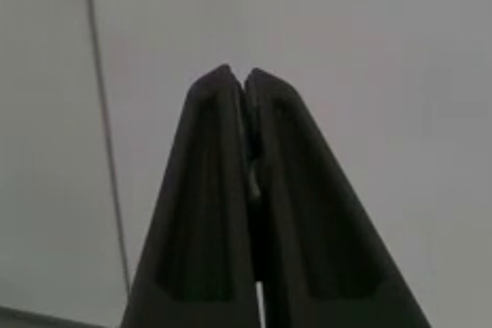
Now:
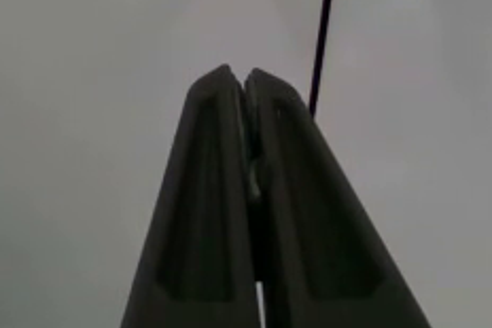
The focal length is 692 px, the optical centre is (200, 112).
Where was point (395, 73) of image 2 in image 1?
[148, 5]
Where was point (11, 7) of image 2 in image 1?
out of view
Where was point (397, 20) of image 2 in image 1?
out of view
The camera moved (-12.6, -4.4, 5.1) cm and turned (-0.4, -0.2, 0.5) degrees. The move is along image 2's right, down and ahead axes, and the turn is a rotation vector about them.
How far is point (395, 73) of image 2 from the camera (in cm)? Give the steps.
In image 1: (148, 5)
Lens distortion: small
With the camera's turn undone = (148, 5) rotated by (0.4, 0.2, -0.5) degrees = (149, 1)
Parallax in x = 149 - 395 = -246 px
Pixels from centre = 149 - 200 = -51 px
Depth = (focal length * move right - pixels from centre * move ahead) / parallax = (692 * (-12.6) - (-51) * 5.1) / (-246) = (-8719.2 - (-260.1)) / (-246) = -8459.1 / (-246) = 34.4 cm
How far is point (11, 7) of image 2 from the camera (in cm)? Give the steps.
In image 1: out of view, so can't triangulate
Estimated depth: about 37.0 cm
